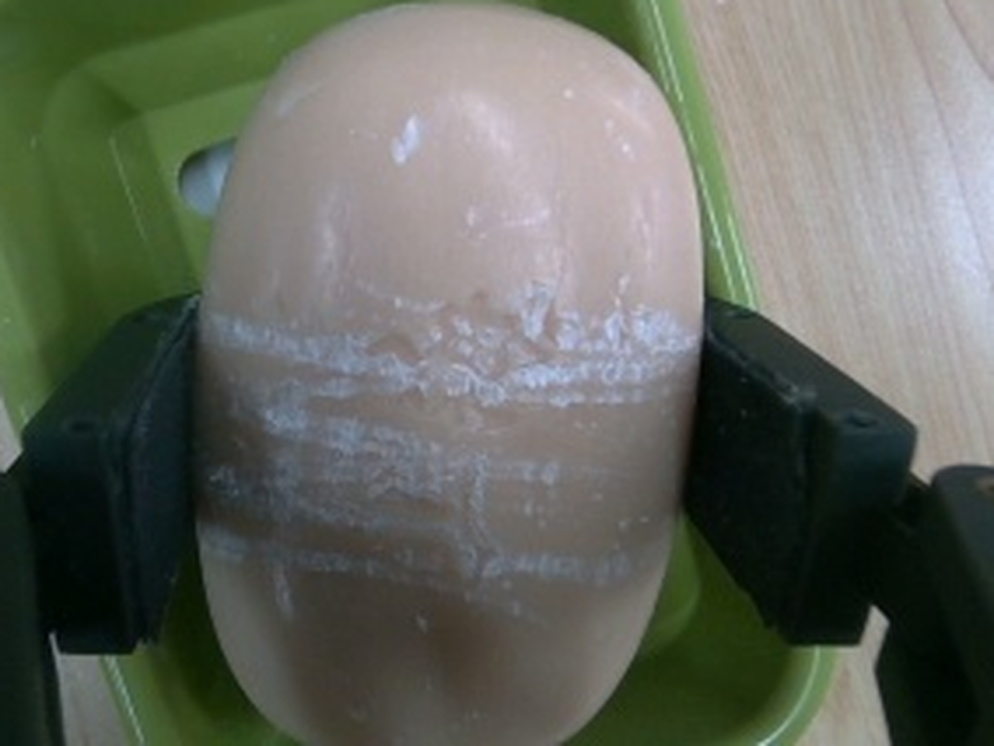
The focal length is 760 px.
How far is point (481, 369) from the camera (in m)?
0.074
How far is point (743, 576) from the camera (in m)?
0.080
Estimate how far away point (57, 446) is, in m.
0.065
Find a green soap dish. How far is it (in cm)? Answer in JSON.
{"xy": [110, 22], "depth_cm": 10.1}
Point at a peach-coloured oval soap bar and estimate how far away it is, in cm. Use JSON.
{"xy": [449, 299], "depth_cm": 7.3}
